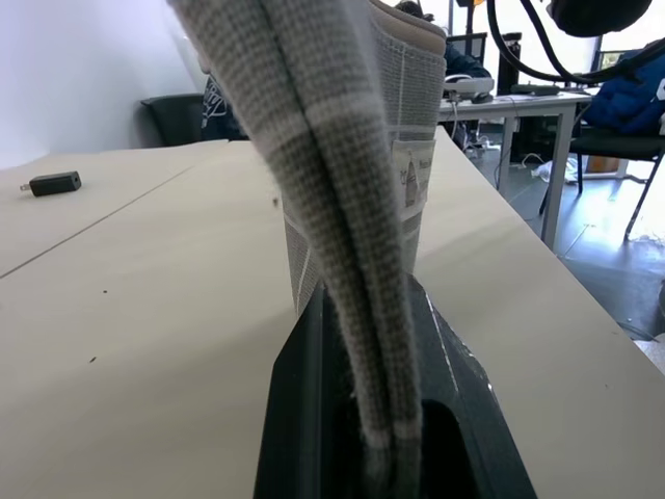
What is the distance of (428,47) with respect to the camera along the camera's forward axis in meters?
0.128

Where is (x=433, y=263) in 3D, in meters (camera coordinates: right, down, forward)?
(0.064, 0.008, 0.260)

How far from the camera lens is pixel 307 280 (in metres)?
0.127

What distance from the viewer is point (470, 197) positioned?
14.84 inches

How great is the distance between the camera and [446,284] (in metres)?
0.235

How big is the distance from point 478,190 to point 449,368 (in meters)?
0.355

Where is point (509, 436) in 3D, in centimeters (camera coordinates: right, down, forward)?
(2.7, 2.8, 6.2)

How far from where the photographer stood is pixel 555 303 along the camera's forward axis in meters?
0.213

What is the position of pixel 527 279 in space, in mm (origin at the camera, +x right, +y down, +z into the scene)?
(112, 16, 235)

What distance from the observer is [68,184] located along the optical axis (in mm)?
516

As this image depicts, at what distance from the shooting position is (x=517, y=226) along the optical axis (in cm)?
30.6

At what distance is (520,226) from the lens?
0.305 meters

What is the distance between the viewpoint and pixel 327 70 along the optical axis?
6.1 centimetres
